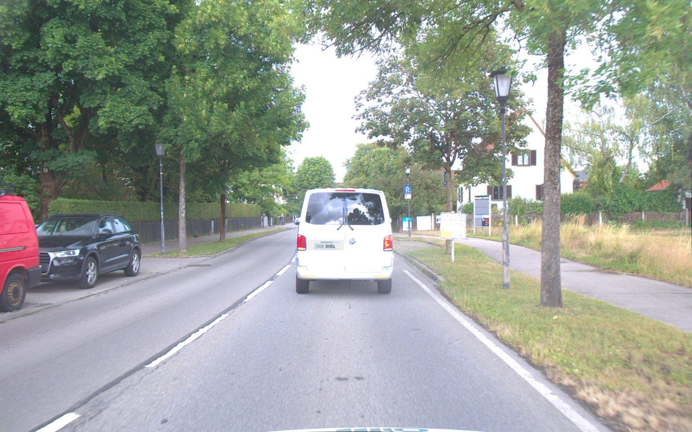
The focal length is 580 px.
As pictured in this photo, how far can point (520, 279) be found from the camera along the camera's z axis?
1310 cm

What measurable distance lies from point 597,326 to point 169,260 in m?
16.2

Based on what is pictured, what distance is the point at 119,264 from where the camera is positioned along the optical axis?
14.3 m

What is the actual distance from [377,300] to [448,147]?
1115cm

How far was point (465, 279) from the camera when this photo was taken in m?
12.9

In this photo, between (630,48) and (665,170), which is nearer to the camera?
(630,48)

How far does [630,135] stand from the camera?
127 feet

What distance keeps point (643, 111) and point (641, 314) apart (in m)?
33.8

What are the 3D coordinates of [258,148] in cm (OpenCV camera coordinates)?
(-418, -274, 2606)

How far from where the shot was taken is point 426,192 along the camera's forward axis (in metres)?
40.2

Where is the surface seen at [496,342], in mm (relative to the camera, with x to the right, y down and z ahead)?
(1746, 1497, 6993)

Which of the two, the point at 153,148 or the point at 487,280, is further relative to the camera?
the point at 153,148

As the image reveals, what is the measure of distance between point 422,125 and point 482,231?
17.7 m

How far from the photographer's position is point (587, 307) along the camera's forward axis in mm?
9098

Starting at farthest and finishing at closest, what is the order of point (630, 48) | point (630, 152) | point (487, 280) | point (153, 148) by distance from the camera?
point (630, 152) → point (153, 148) → point (487, 280) → point (630, 48)

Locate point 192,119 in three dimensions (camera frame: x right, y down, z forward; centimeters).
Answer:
(-541, -303, 1980)

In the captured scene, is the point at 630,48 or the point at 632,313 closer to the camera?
the point at 630,48

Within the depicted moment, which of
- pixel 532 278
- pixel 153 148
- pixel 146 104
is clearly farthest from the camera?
pixel 153 148

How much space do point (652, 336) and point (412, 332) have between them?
115 inches

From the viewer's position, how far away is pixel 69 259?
12.2m

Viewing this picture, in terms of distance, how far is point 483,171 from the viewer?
59.0ft

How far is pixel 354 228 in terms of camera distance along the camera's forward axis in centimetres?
1029

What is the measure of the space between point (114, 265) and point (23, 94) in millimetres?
8614
